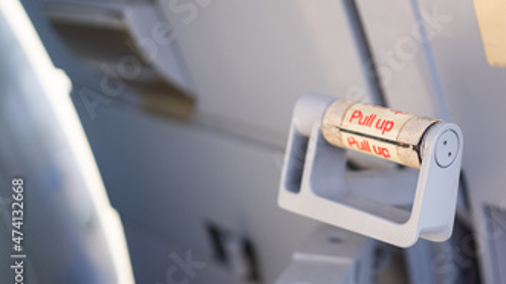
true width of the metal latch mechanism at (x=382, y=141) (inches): 6
